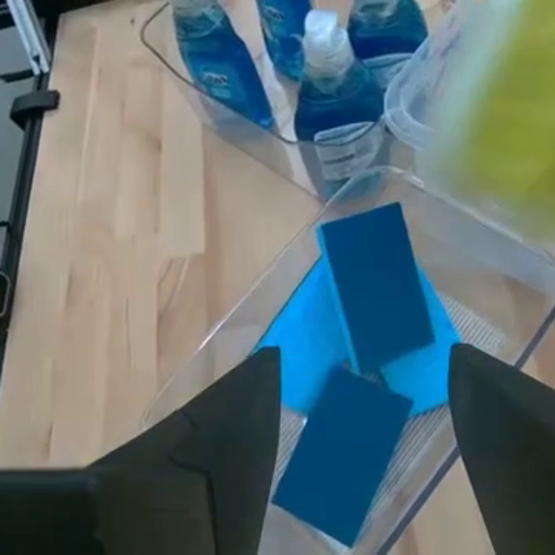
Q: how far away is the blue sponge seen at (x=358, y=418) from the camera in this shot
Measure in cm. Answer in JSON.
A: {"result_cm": 34.6}
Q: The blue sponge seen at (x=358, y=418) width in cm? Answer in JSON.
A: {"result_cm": 6.1}
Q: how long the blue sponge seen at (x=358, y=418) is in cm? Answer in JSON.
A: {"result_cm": 10.2}
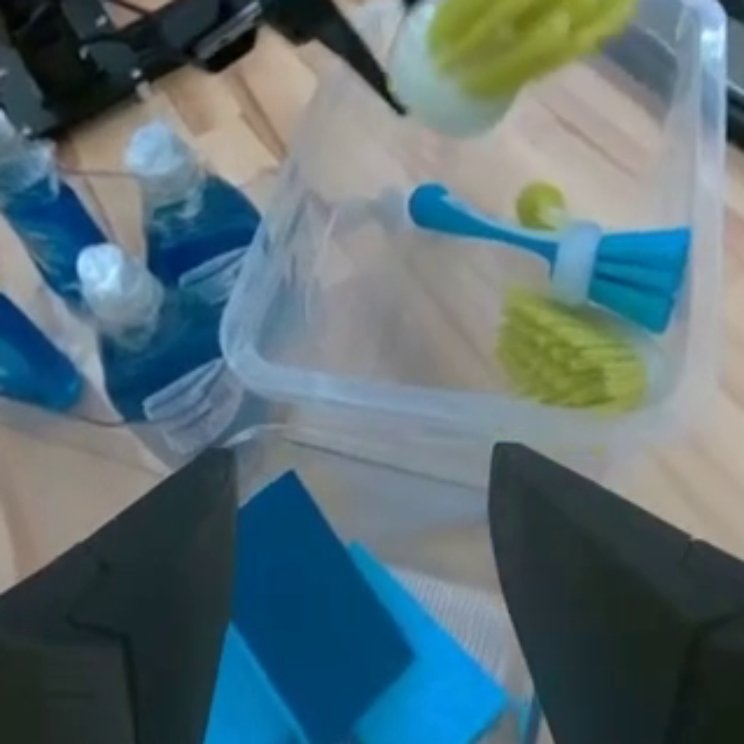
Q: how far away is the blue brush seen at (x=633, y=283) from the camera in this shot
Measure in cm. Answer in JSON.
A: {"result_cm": 27.1}
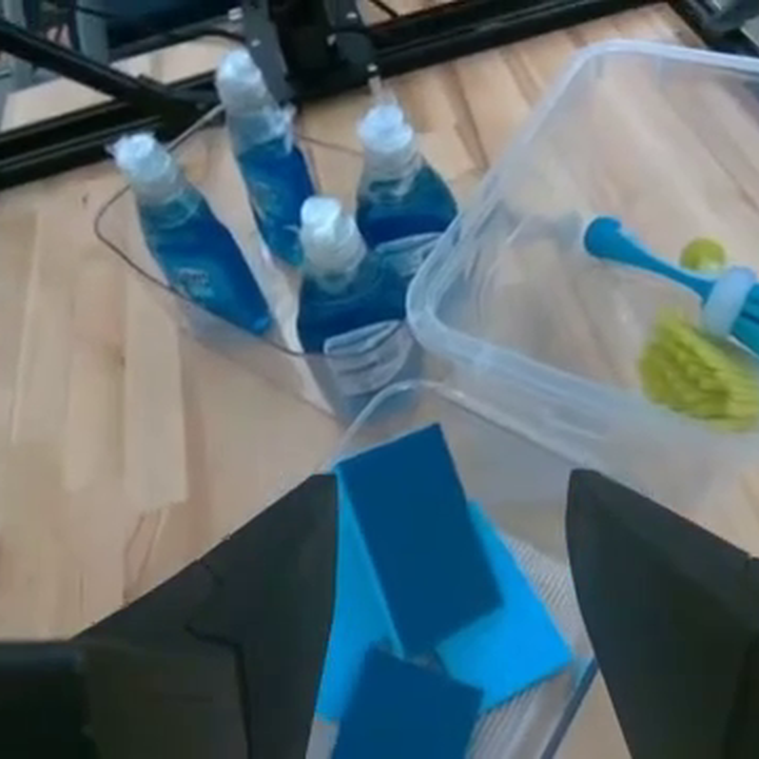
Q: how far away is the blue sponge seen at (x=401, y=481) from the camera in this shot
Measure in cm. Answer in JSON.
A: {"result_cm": 35.2}
